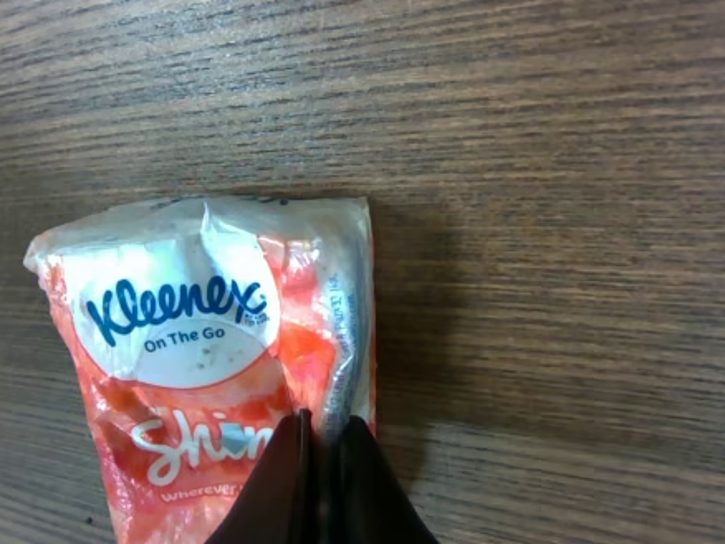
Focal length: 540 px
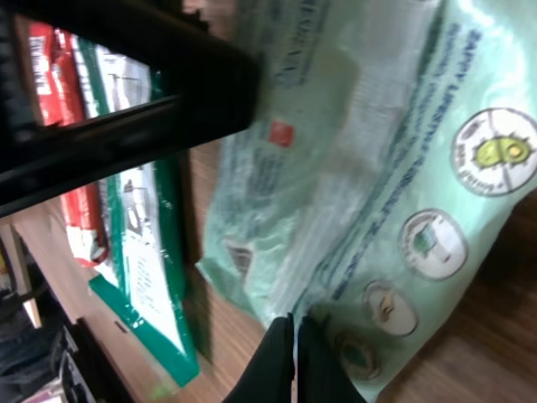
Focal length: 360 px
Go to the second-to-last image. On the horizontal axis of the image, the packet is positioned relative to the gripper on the left.
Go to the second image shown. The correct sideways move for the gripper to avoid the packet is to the left.
